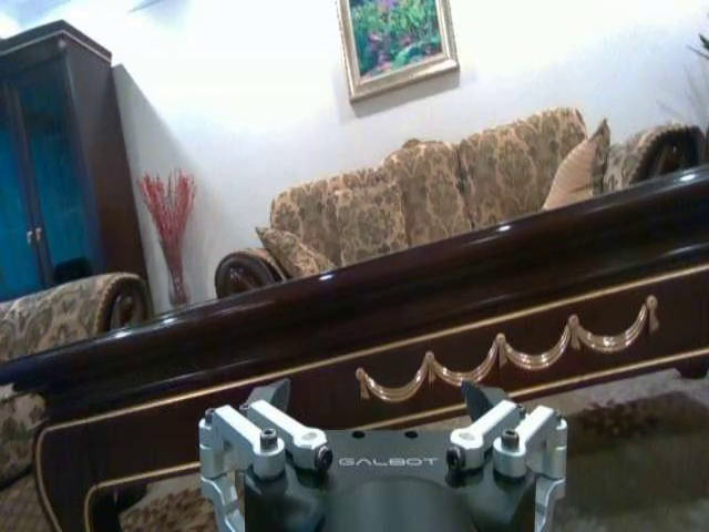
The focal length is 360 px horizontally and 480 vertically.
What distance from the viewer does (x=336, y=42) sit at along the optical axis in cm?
260.2

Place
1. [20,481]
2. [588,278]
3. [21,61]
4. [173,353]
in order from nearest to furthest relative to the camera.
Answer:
[588,278] < [173,353] < [20,481] < [21,61]

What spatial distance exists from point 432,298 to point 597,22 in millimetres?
2696

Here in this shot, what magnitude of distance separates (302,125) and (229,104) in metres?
0.582

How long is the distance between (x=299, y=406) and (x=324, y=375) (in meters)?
0.056

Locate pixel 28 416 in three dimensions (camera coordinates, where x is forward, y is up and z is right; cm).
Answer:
(96.4, -29.7, -89.5)

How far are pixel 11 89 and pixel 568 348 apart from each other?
345.2 cm

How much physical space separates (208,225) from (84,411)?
88.10 inches

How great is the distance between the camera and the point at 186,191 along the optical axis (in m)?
2.688

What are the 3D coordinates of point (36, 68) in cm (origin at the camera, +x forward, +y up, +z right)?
(241.6, 102.3, -218.2)

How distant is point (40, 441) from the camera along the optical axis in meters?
0.643

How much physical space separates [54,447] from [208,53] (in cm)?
260.5

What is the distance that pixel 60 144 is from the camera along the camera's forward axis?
2.443m

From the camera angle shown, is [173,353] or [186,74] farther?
[186,74]

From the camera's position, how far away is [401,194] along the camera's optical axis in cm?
225.3

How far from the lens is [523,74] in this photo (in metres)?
2.470

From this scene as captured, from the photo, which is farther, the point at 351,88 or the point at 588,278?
the point at 351,88

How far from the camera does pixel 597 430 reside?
1.025m

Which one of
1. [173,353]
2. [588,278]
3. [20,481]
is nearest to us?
[588,278]

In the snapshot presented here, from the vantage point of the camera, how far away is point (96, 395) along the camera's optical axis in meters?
0.630

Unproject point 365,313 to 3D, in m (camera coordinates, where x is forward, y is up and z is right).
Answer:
(0.566, -0.050, 0.010)

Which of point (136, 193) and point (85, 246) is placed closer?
point (85, 246)

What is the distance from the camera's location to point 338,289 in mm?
554
